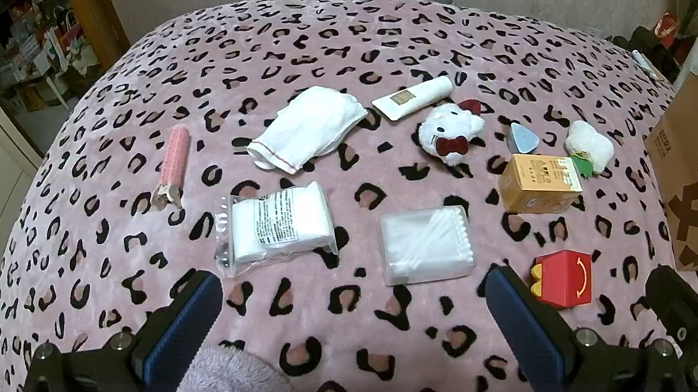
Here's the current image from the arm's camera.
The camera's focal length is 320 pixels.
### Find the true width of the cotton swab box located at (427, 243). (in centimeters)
7.5 cm.

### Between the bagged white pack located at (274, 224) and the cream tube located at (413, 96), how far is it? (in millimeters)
221 mm.

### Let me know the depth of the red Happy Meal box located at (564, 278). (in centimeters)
22.8 cm.

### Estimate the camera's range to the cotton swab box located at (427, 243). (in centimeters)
26.5 cm.

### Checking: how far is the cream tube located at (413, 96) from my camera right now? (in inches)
14.7 in.

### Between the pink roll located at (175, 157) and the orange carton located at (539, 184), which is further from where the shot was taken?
The pink roll.

